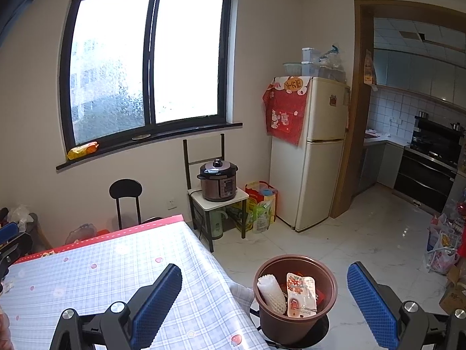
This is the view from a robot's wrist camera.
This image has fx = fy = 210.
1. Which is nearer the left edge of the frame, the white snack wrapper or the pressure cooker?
the pressure cooker
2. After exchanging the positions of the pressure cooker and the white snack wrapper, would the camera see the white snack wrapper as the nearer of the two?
no
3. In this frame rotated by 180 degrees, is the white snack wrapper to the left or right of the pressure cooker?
left
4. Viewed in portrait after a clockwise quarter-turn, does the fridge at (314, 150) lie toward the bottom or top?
bottom
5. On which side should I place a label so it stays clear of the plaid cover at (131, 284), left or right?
right
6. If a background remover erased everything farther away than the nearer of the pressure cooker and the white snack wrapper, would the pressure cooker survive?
no
